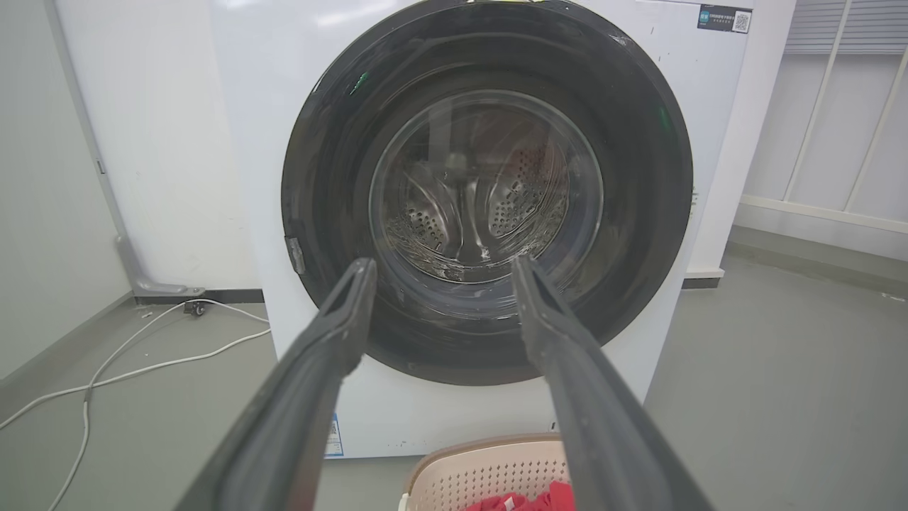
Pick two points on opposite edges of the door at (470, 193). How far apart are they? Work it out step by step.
Actual size: about 47.7 cm
Edges: (281, 193), (691, 193)
Size in the image = 691 - 281 = 410 px
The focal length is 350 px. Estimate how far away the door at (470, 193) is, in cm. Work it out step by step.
Depth = focal length * actual size / size in the image = 350 * 47.7 / 410 = 40.7 cm
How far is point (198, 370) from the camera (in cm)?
85.6
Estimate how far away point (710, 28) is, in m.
0.380
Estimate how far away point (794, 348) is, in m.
0.932
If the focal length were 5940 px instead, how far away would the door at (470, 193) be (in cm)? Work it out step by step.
Depth = focal length * actual size / size in the image = 5940 * 47.7 / 410 = 691.1 cm
